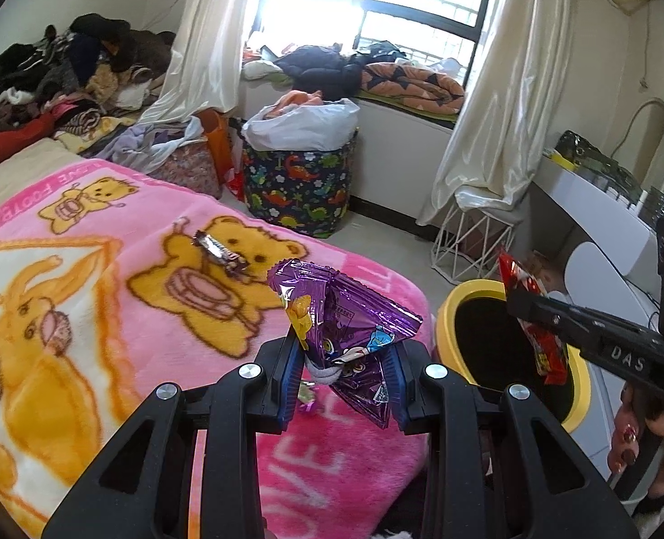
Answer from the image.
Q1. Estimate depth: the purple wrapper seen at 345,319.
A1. The purple wrapper seen at 345,319 sits about 100 millimeters away.

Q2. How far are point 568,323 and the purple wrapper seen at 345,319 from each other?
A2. Close to 130 millimeters.

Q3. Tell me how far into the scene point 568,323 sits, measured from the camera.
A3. 114 millimeters.

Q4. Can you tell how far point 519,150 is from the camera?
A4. Looks like 909 millimeters.

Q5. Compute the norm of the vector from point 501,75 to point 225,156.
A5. Approximately 1522 millimeters.

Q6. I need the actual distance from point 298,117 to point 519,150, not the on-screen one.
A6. Straight line: 933 millimeters.

